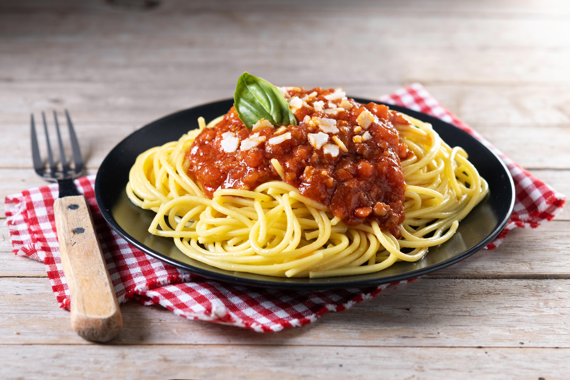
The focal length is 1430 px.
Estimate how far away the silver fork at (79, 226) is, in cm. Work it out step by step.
Edges: (44, 112), (102, 342)
Physical size ≈ 11.3 cm
Apparent size = √((102 - 44)² + (342 - 112)²) = 237 px
Depth = focal length × physical size / apparent size = 1430 × 11.3 / 237 = 68.2 cm
